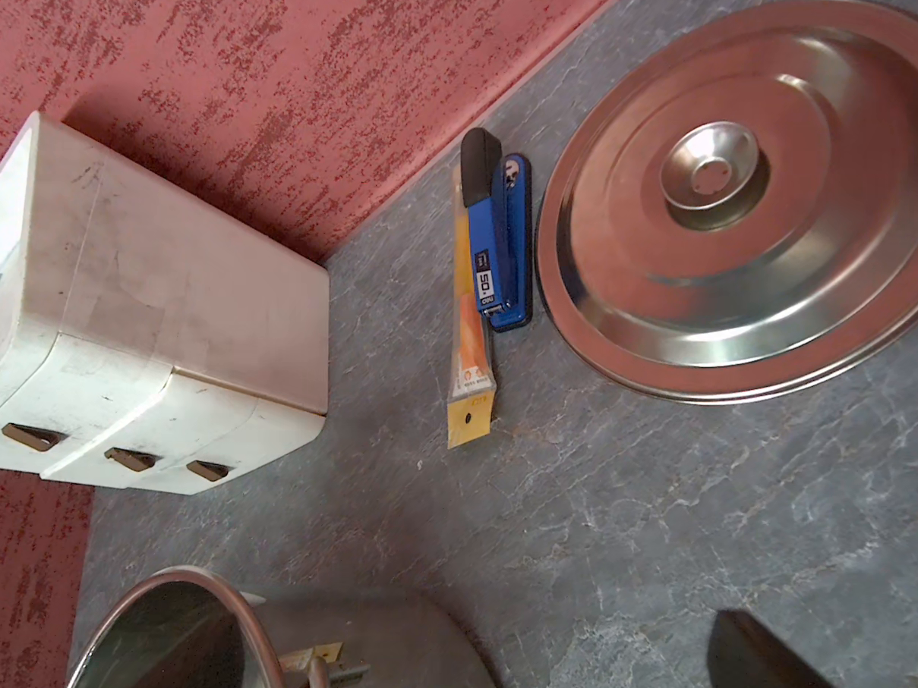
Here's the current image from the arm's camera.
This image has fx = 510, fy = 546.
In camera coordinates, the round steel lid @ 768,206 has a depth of thirty centimetres.
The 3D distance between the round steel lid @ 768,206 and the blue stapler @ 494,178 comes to nineteen centimetres.
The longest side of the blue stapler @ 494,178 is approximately fifteen centimetres.
